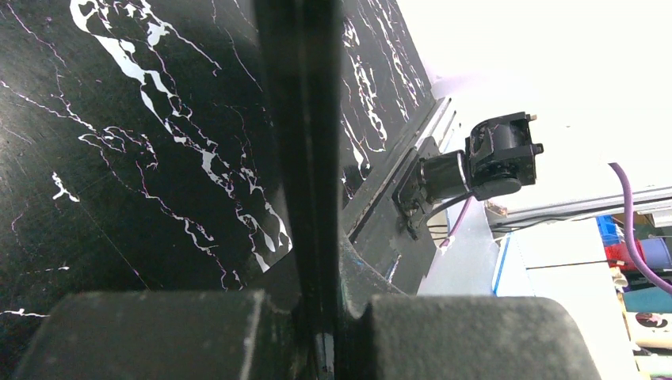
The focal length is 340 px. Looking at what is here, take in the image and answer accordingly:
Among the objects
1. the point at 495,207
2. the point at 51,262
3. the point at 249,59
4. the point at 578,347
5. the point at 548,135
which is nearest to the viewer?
the point at 578,347

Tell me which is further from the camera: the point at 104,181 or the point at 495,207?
the point at 495,207

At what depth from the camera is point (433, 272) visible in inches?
17.98

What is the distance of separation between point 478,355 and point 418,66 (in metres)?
0.64

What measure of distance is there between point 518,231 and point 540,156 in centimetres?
43.0

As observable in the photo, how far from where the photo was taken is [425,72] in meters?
0.63

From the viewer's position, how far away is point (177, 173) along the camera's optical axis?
0.669 feet

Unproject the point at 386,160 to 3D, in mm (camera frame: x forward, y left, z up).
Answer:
(427, -70, 41)

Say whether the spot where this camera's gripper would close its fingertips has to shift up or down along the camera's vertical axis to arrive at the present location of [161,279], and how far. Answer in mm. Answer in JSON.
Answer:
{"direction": "down", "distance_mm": 29}

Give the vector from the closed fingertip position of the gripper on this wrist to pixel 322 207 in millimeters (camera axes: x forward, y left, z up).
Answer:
(-94, -1, 15)

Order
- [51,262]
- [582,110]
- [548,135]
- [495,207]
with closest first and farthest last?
[51,262] < [548,135] < [582,110] < [495,207]

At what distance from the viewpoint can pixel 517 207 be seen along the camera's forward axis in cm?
74.7

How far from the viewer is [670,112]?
0.56m

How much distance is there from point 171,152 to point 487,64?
627mm

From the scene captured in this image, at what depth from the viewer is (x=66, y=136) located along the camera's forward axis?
0.533 feet

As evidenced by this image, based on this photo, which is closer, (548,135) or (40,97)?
(40,97)

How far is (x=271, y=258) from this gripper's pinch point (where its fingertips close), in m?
0.11

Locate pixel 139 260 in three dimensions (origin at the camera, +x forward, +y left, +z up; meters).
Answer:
(0.176, 0.099, -0.035)

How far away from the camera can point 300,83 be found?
4.3cm

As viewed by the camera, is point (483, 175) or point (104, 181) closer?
point (104, 181)

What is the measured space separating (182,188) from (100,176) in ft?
0.14

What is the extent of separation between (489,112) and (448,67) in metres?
0.12

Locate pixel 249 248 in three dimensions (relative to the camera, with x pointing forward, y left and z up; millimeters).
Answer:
(233, 55, -37)

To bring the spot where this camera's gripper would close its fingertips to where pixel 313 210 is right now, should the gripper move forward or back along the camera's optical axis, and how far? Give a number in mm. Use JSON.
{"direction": "back", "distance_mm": 94}

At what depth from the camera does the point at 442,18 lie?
631mm

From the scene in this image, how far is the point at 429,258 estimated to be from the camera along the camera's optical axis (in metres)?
0.46

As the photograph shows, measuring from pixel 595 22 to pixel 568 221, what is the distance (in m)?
0.37
